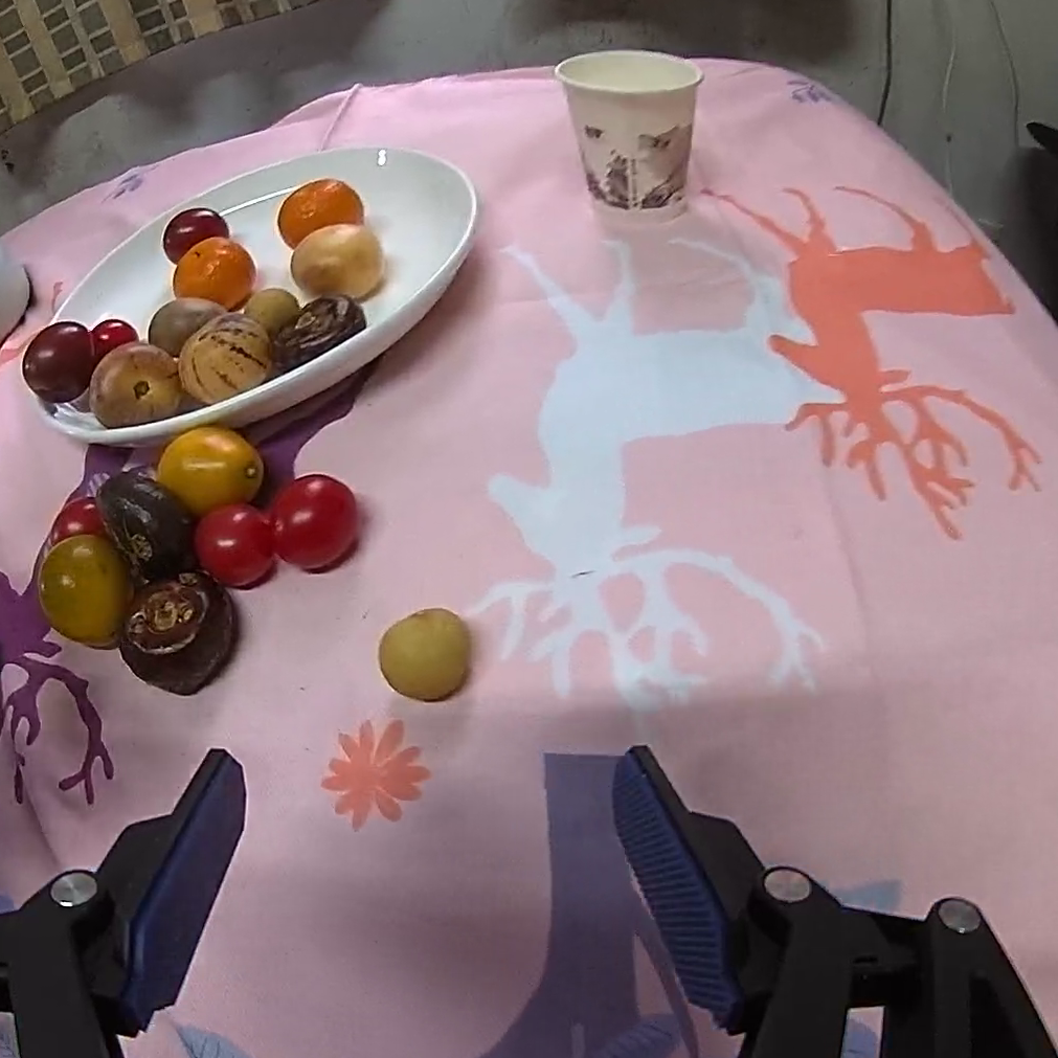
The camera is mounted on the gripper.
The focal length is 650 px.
### For someone standing behind the camera and facing the same way, is the paper cup to their left or right of the tan round fruit at pixel <426, 649>?
right

### Looking from the bottom of the picture upward, is the tan round fruit at pixel <426, 649> seen later than the paper cup?
no

### Turn the image a quarter turn counterclockwise. Which of the tan round fruit at pixel <426, 649> or the paper cup would then be further right?
the tan round fruit

### A tool is carried from the tan round fruit at pixel <426, 649> straight over to the paper cup. Does it head right or left in the picture?
right

